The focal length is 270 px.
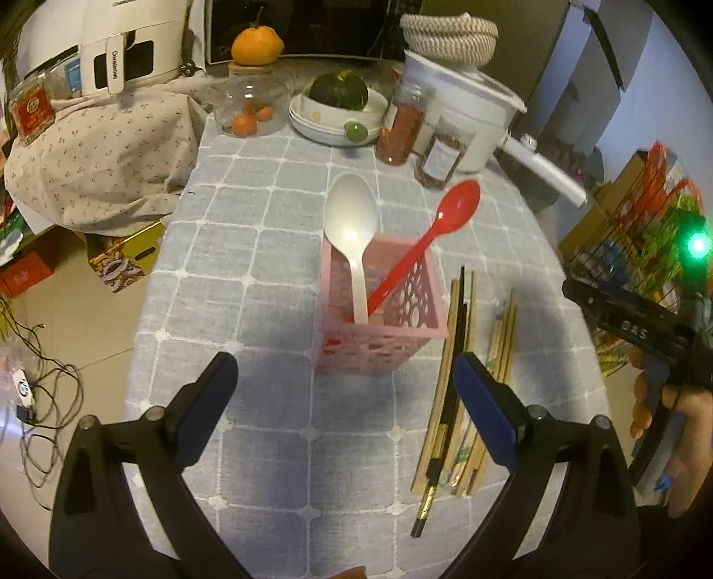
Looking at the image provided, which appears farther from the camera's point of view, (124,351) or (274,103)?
(124,351)

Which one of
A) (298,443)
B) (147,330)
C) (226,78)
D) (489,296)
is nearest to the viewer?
(298,443)

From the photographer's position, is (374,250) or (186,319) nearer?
(374,250)

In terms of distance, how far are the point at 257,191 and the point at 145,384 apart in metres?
0.260

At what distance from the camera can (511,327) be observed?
281 mm

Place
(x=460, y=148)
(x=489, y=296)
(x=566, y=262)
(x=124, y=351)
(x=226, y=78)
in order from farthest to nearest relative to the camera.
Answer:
(x=566, y=262)
(x=124, y=351)
(x=226, y=78)
(x=460, y=148)
(x=489, y=296)

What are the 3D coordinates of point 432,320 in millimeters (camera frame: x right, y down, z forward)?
(54, 25, 162)

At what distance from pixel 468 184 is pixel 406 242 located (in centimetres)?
6.1

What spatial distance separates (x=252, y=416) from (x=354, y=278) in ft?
0.448

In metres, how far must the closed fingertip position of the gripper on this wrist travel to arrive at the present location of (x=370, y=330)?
0.023

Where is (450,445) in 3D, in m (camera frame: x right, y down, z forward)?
(0.093, 0.145, 0.196)

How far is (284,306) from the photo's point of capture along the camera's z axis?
9.91 inches

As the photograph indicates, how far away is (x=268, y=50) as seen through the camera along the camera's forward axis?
0.930 feet

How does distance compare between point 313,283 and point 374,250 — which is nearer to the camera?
point 374,250

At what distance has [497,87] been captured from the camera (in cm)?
35.6

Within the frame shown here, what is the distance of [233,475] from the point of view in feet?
0.525

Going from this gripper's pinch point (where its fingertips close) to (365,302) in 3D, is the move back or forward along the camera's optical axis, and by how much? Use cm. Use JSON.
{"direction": "forward", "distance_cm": 5.5}

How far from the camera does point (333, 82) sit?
358 millimetres

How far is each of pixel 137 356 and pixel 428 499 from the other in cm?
28.6

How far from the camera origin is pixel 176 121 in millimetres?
375

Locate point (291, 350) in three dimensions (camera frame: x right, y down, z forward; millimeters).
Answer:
(-46, 61, 230)

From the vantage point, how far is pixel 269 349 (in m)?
0.227

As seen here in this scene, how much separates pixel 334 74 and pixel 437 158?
8.84 inches

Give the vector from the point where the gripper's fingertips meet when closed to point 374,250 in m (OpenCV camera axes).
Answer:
(0.021, -0.056, 0.065)

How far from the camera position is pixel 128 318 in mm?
488

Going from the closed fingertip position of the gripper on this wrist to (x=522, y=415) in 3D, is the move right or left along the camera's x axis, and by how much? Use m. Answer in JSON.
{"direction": "right", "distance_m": 0.056}

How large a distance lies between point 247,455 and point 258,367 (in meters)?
0.076
